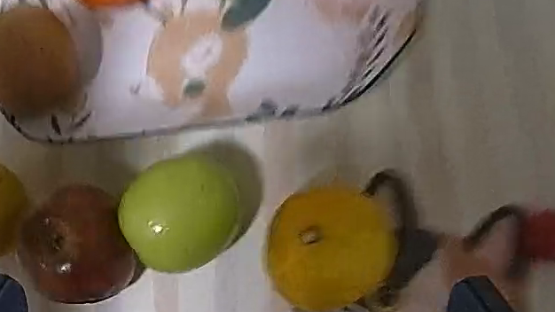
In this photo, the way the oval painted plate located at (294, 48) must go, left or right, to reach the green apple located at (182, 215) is left.
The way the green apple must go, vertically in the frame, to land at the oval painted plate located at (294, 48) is up.
